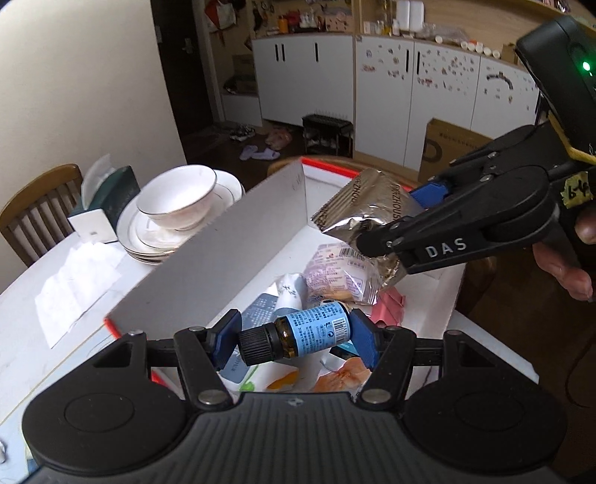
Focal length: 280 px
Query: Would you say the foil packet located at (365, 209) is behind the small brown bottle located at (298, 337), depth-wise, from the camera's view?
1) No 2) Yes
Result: 2
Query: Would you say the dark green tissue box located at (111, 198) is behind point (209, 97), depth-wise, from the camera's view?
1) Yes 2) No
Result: 2
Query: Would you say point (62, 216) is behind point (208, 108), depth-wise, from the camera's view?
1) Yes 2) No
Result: 2
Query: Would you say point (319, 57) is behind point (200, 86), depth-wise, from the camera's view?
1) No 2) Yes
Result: 1
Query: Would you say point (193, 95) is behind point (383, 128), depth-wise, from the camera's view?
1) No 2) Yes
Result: 2
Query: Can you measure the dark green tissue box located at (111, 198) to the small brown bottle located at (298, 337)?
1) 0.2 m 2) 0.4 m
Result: 2
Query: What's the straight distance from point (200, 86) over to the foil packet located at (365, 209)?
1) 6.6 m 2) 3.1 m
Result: 2
